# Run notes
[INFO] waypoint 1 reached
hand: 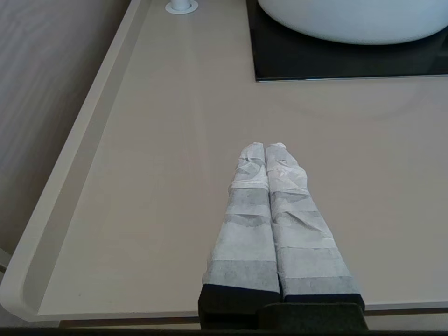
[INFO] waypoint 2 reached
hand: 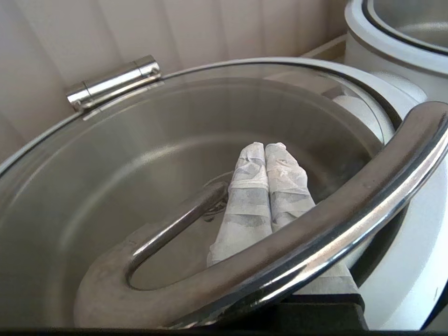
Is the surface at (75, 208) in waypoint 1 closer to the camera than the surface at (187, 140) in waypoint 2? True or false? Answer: True.
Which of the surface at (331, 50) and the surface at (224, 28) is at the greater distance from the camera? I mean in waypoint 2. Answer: surface at (331, 50)
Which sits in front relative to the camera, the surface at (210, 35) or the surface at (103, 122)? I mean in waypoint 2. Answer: surface at (103, 122)
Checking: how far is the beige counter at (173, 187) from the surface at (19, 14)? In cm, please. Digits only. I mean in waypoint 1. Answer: 23.3
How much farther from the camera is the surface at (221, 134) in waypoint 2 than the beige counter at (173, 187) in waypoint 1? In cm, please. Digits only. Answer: 5.2
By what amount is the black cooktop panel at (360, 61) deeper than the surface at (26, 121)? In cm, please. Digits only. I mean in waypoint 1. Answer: 7.9
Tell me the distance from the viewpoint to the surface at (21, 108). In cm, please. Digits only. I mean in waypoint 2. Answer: 36.3
